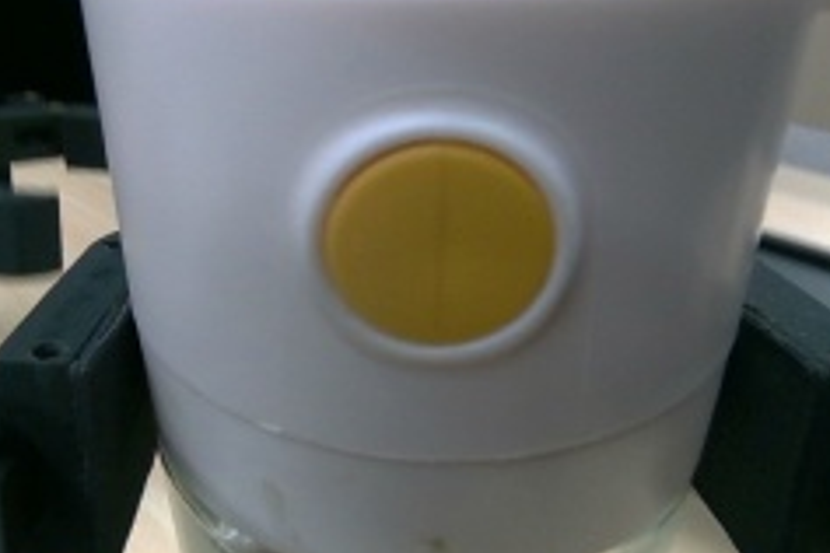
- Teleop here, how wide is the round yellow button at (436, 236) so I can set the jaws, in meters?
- 0.016 meters.
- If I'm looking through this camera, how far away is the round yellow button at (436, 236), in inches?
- 2.0 inches.
